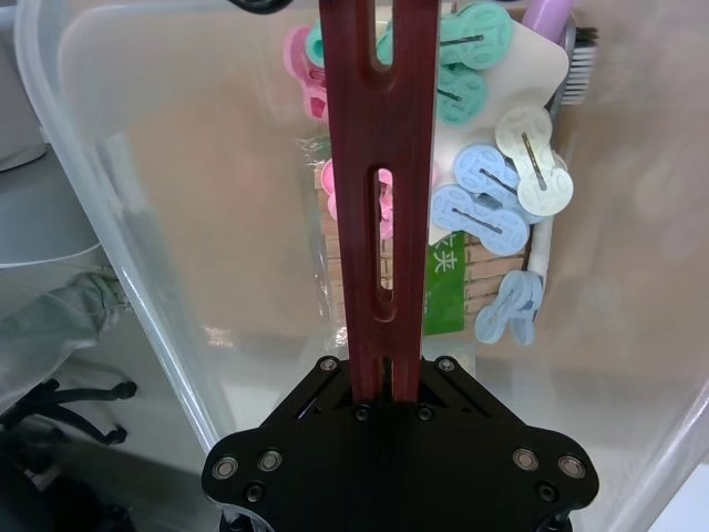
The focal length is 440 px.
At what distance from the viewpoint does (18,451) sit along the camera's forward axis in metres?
1.870

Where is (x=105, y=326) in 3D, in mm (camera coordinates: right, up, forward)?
(-640, -153, 1121)

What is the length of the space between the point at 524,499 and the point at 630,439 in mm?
275

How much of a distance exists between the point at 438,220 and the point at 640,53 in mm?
124

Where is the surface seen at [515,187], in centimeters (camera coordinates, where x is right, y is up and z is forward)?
(8.3, 4.1, 22.1)

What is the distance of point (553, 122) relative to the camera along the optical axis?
0.215 m

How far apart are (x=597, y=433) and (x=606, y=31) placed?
0.268 metres

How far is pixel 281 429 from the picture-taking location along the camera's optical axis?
0.390ft

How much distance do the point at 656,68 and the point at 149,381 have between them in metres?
1.570

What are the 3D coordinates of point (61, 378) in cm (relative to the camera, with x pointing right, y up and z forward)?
(-108.9, -41.6, 161.3)

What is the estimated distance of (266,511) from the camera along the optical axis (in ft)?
0.320

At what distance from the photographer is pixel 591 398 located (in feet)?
1.025

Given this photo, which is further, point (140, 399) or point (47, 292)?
point (140, 399)

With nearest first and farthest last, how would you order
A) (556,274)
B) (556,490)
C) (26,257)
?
(556,490)
(556,274)
(26,257)

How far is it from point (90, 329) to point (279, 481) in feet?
3.816

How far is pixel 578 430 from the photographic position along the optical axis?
322 millimetres

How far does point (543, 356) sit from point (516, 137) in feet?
0.562

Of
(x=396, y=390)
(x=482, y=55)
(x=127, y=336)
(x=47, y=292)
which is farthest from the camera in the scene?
(x=127, y=336)

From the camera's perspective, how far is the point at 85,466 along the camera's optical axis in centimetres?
193.6

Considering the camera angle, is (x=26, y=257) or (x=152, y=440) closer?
(x=26, y=257)

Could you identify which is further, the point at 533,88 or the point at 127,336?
the point at 127,336

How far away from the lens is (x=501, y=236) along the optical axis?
0.231 metres

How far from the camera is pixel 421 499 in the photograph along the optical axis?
10.0 centimetres
